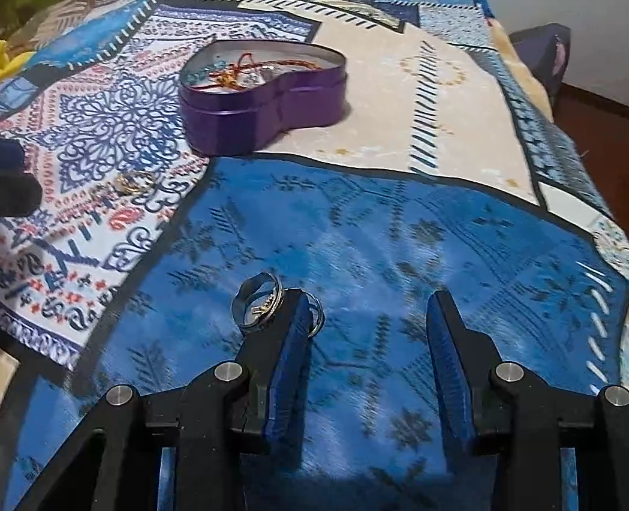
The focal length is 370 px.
1. The spot at pixel (48, 215) closer than the spot at pixel (69, 321)? Return JSON.
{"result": false}
2. What distance separates the spot at pixel (376, 337) from the camera, in centimetres? Return JSON.
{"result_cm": 11.7}
3. From the camera, how far is the spot at pixel (229, 322), in centimetres? Return JSON.
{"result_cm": 12.5}
4. Is the spot at pixel (499, 113) nearer to the point the photo was taken from than the spot at pixel (427, 331)? Return JSON.
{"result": false}
5. Using depth, how far is the spot at pixel (376, 337) from the spot at pixel (427, 331), in centimetres? Return JSON.
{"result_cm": 1.7}
6. What is the distance between the spot at pixel (292, 452) and the spot at pixel (69, 321), measured point to point, in centimetres? Return JSON.
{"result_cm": 9.0}
7. Report the depth value at the spot at pixel (292, 452). Give it in centimetres. Return JSON.
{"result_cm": 9.7}
